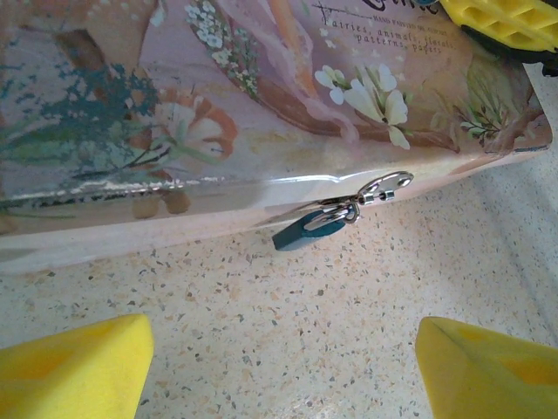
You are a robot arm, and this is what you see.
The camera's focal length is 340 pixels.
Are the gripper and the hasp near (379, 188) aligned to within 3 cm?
no

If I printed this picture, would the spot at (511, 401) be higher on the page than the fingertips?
no

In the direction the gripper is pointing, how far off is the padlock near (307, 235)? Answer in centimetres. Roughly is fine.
5 cm

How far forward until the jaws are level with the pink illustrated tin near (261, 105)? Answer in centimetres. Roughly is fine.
2 cm

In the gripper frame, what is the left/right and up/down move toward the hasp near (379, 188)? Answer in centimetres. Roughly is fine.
right: 3 cm, up: 3 cm

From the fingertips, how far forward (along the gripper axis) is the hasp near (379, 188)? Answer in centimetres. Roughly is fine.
4 cm

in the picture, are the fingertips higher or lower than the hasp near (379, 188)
lower

